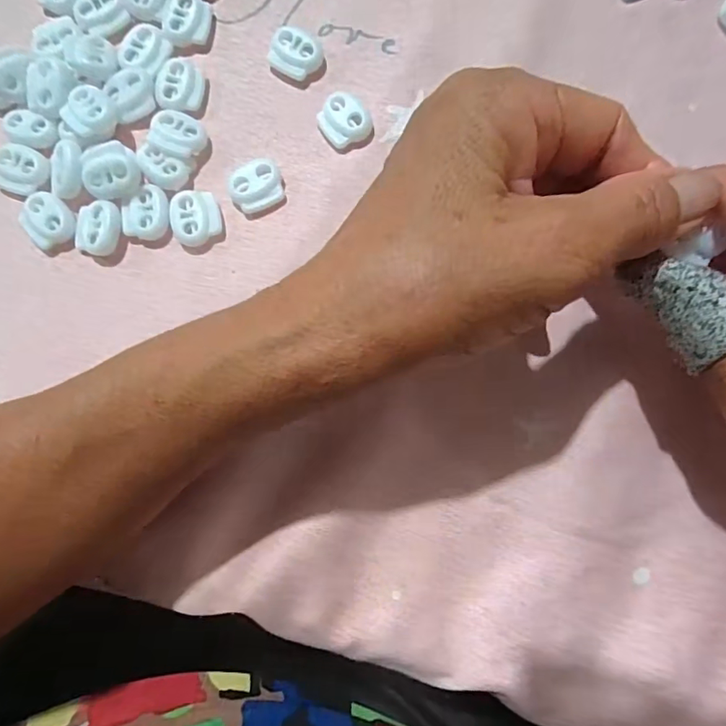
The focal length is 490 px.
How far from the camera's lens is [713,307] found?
0.455 feet

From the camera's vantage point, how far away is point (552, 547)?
17.9 cm

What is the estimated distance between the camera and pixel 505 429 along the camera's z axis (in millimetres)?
187

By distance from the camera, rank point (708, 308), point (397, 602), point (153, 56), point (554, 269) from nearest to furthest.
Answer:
point (554, 269)
point (708, 308)
point (397, 602)
point (153, 56)

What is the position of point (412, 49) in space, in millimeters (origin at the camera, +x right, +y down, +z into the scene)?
(21, -130, 203)

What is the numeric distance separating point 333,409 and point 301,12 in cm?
16.8

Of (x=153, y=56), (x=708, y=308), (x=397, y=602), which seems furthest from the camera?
(x=153, y=56)

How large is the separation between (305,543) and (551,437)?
100 millimetres

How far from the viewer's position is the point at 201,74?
0.664 ft

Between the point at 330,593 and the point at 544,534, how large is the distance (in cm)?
8.1

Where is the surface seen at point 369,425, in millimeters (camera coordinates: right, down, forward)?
(2, 24, 186)

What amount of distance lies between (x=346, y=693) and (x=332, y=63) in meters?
0.28

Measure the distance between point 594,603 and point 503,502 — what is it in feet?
0.15

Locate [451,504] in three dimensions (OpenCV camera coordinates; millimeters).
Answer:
(33, 53, 185)

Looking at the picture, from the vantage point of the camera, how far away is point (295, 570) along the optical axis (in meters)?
0.18

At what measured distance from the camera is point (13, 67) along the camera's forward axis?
0.19 meters

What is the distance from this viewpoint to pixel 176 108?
0.652 ft

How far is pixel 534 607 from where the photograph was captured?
17.6 centimetres

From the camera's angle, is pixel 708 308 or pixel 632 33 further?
pixel 632 33

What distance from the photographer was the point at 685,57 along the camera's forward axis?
0.662 feet

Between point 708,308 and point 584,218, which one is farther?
point 708,308

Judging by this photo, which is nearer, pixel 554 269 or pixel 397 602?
pixel 554 269

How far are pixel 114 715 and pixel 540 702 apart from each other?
170 mm
